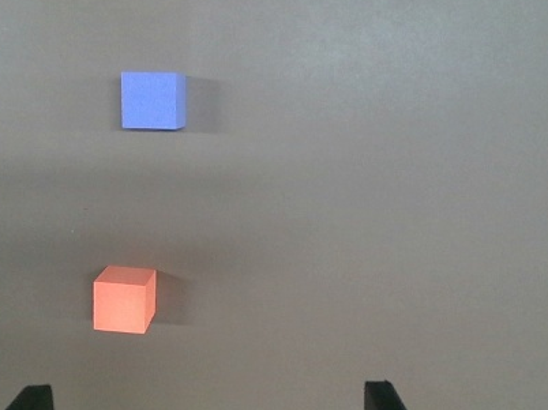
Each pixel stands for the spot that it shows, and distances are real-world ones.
**How far is the spot at pixel (529, 369) to the spot at pixel (266, 388)? Answer in a sentence.**
It's about 333 mm.

**Could you estimate how far the spot at pixel (266, 388) is from the camera? Tell me briefly.**
About 692 mm.

**At what distance from the camera does the spot at pixel (400, 117) appear? Tell me briefly.**
Approximately 617 mm.

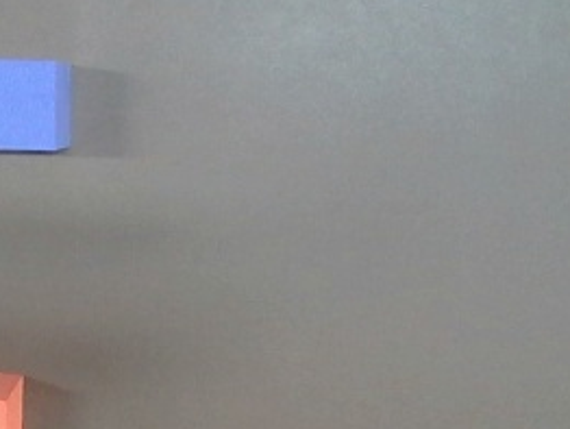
**How far is the spot at pixel (521, 319) to the spot at pixel (540, 423)? Answer in a sentence.**
It's about 86 mm.

**Could you estimate how far the spot at pixel (307, 231) is from the camera? Tell me briefly.**
About 638 mm.

**At what distance from the camera does the spot at pixel (246, 366) appear? Tell me briefly.**
Approximately 650 mm.

